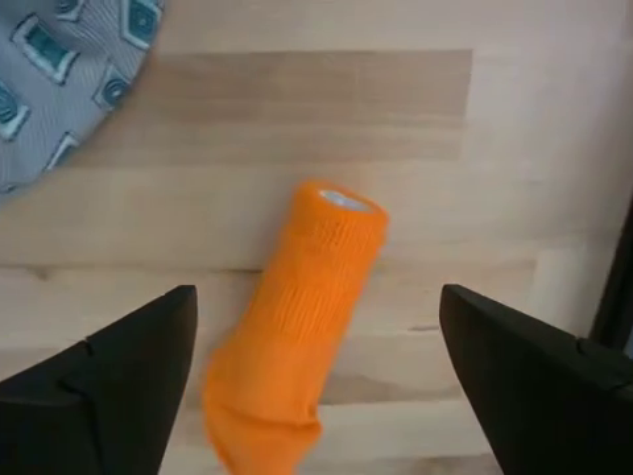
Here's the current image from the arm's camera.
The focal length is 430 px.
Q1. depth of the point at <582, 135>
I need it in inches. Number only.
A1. 7.4

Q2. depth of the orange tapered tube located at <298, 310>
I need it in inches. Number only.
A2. 7.3

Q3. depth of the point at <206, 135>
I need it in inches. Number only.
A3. 6.8

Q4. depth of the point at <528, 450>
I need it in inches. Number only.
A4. 3.1

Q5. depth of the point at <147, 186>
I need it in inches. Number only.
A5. 7.1

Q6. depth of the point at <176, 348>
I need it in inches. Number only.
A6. 3.4

